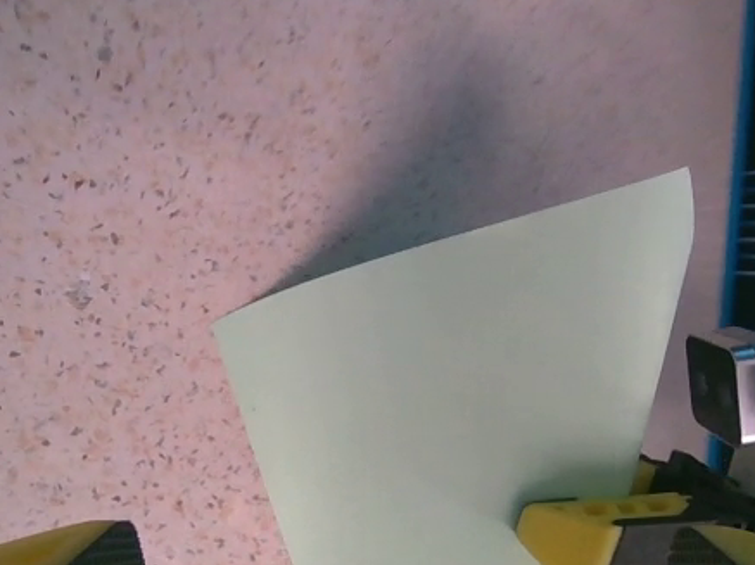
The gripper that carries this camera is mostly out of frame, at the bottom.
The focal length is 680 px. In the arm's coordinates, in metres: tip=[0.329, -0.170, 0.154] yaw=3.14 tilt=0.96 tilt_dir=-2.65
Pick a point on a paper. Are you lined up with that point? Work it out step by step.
Paper: at (441, 386)
Going straight down, the gripper lands at: (3, 409)
Gap right in the image ~ 0.135 m
Gap up in the image ~ -0.007 m (measured in the arm's xy plane; from this camera angle, the point appears above the landing spot)
Image right, in the arm's axes = (cos(yaw), sin(yaw)) = (cos(3.14), sin(3.14)) = (-1.000, 0.002)
Image up, in the arm's axes = (-sin(yaw), cos(yaw)) = (-0.002, -1.000)
Move = gap right * image right + gap up * image up = 0.135 * (-1.000, 0.002) + (-0.007) * (-0.002, -1.000) = (-0.135, 0.007) m
Goal = tip + move = (0.329, -0.170) + (-0.135, 0.007) = (0.194, -0.163) m
Length of the move = sqrt((-0.135)**2 + 0.007**2) = 0.135 m
Lined up (within 0.02 m)? 0.135 >= 0.02, so no
